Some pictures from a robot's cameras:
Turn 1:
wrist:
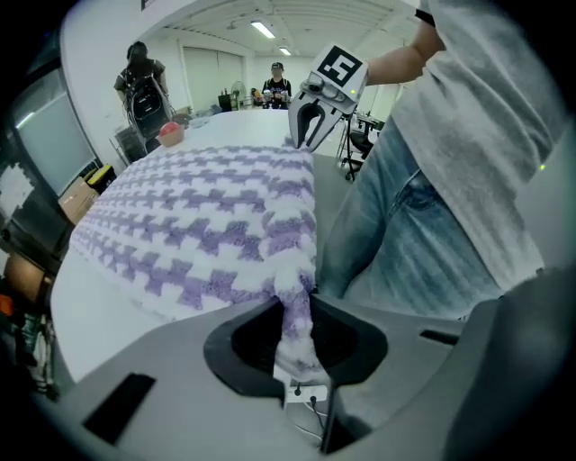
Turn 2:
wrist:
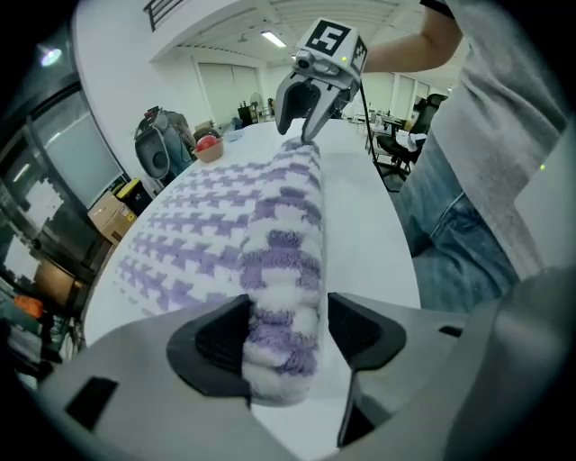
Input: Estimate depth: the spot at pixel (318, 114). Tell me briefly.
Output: It's 6.9 in away.
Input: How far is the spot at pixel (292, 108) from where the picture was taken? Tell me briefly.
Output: It's roughly 7.6 in from the lens.
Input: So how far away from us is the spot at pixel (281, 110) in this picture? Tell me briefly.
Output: That's 7.2 in.
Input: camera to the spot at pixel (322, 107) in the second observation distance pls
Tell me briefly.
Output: Estimated at 6.6 in.
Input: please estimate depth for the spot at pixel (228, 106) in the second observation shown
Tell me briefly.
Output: The spot at pixel (228, 106) in the second observation shown sits about 155.8 in away.
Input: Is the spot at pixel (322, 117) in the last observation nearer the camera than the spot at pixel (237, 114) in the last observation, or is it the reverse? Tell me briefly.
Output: The spot at pixel (322, 117) in the last observation, it seems.
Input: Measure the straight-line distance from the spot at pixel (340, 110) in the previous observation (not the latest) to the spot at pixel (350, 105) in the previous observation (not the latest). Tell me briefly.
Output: Approximately 0.8 in.
